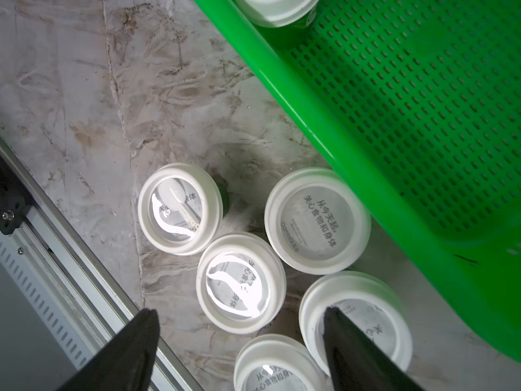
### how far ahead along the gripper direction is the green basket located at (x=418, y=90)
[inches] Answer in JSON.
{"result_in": 5.8}

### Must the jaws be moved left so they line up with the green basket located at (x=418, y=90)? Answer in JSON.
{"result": false}

